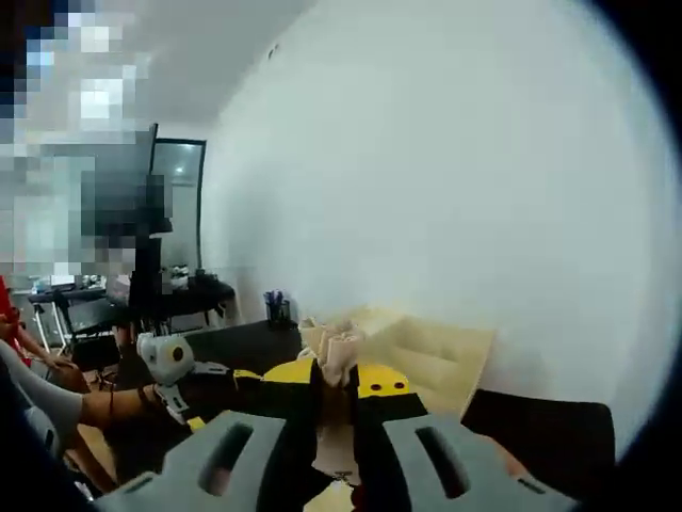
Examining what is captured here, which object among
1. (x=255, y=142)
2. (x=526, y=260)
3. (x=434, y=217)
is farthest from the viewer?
(x=255, y=142)

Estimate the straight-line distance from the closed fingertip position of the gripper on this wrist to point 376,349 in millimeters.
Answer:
330

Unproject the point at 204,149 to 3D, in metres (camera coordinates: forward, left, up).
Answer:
(2.058, 1.556, 1.219)

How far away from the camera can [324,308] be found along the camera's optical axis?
72.9 centimetres

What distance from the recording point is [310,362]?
9.4cm

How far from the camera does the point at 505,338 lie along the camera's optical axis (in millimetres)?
342

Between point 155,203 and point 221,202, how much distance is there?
0.585 m

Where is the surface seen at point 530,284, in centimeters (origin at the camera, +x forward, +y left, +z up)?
(30.7, -35.7, -5.4)

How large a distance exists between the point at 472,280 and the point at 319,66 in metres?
0.922

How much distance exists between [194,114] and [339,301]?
231.9 cm

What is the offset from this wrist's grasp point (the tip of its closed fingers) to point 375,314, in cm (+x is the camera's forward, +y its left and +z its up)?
(42.2, -8.1, -9.2)

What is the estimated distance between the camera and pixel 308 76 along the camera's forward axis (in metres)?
0.718

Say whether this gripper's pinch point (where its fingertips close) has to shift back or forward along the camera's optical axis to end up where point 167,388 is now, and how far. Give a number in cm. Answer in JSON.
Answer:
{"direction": "forward", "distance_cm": 8.0}

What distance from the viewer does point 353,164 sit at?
0.601 m

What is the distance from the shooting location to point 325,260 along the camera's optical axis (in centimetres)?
70.6

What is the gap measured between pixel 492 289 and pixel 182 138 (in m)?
2.916

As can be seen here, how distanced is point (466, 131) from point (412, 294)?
390 mm

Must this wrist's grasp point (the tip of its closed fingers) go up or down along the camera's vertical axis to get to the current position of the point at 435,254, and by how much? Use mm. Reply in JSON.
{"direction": "up", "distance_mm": 58}

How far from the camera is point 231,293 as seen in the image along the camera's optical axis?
138.4 cm

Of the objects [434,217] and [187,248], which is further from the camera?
[187,248]

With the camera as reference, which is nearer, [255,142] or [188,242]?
[255,142]

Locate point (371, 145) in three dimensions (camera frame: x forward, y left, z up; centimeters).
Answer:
(55.0, -8.7, 29.4)

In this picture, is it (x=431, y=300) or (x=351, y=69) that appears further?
(x=351, y=69)

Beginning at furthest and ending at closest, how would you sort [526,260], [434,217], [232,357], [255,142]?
1. [255,142]
2. [232,357]
3. [434,217]
4. [526,260]

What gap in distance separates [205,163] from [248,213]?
1547mm

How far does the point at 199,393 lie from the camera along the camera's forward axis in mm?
249

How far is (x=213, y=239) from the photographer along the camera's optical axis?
1.691 meters
